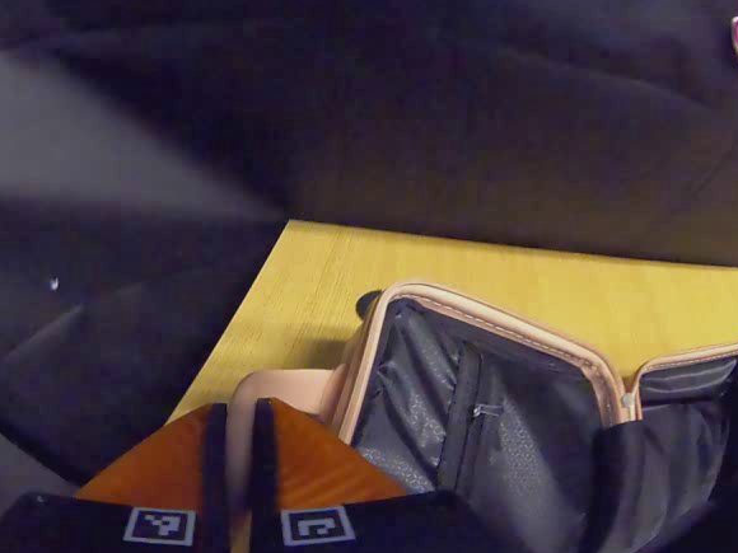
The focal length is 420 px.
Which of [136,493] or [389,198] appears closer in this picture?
[136,493]

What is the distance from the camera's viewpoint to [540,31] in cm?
23.6

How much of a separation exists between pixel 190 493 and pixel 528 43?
13.76 inches

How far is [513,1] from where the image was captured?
0.215 metres

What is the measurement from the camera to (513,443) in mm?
227

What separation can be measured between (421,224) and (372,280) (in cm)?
8.7

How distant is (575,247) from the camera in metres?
0.423

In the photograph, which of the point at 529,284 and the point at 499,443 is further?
the point at 529,284

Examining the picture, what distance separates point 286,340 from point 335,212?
0.156 m

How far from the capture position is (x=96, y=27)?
0.212 metres

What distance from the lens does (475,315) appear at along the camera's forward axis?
25.6cm

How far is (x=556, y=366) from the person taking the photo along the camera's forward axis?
26.0 cm

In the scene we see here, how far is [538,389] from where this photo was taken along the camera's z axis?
248 millimetres

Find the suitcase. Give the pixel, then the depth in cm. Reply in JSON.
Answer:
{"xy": [510, 401], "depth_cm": 23.9}

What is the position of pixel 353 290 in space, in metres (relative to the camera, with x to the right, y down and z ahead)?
(-0.014, 0.015, 0.377)

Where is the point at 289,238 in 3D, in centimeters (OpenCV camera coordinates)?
(-8.2, -4.5, 41.3)

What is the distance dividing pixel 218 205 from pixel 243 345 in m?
0.171

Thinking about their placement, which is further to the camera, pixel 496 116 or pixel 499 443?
pixel 496 116
